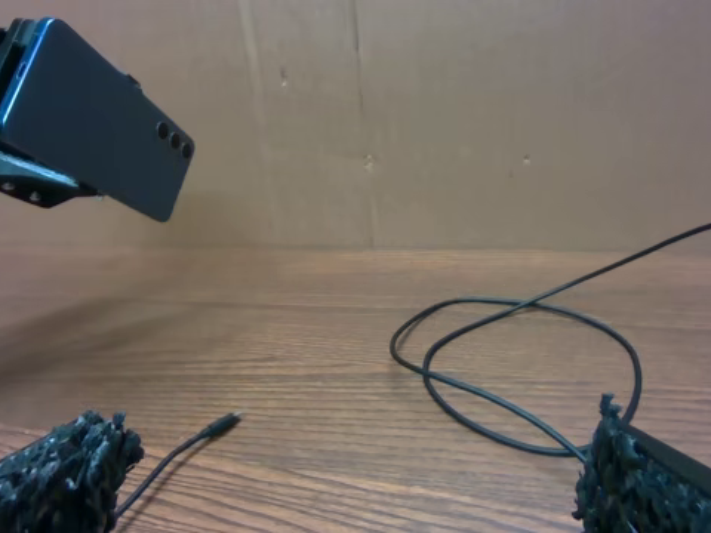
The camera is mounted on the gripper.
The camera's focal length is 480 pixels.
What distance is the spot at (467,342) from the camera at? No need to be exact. 44 centimeters
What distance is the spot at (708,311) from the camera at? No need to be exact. 45 centimeters
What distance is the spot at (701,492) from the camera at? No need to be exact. 7 centimeters
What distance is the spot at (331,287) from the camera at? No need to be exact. 57 centimeters
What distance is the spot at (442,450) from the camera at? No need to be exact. 33 centimeters
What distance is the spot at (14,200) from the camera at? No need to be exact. 80 centimeters
